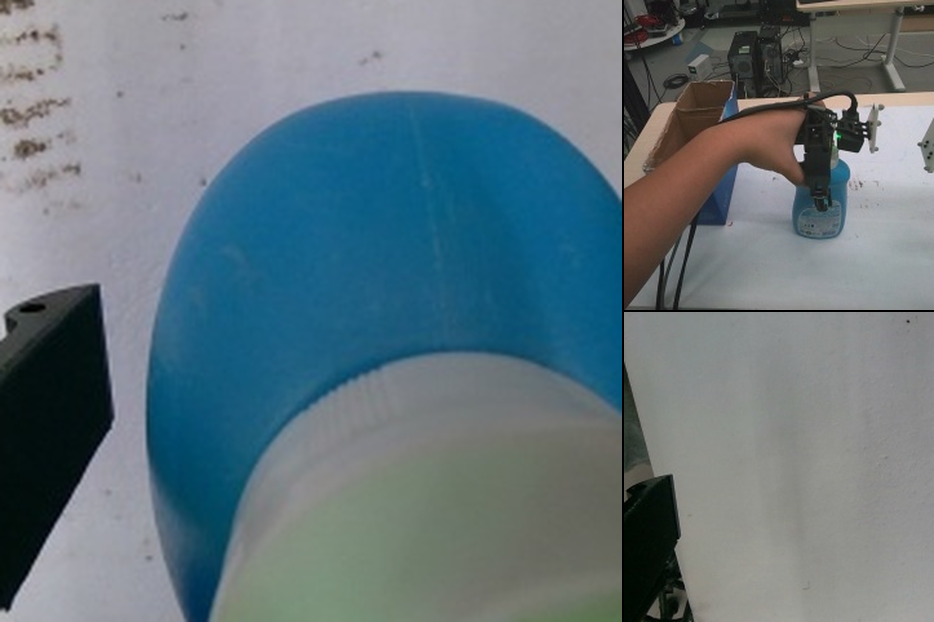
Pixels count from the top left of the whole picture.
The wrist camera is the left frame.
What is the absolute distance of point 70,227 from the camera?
0.213m

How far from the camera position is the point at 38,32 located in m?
0.199

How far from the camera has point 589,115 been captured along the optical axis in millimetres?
208

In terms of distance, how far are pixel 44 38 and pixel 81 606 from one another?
0.210 meters

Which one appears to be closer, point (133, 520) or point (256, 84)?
point (256, 84)

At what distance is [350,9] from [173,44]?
0.059 meters

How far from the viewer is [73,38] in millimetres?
200

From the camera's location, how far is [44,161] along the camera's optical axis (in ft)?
0.683

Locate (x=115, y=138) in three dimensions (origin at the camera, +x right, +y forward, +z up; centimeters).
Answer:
(-6.5, 20.7, 5.8)

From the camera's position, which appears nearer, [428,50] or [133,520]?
[428,50]

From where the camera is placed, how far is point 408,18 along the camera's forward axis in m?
0.200

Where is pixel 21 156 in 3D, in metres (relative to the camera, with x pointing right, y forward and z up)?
(-0.097, 0.207, 0.052)

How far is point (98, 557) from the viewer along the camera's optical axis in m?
0.241

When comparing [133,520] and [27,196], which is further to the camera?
[133,520]

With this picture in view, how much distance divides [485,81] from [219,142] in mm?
91

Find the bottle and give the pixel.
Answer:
[417, 316]

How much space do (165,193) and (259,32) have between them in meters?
0.061

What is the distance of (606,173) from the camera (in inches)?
8.37
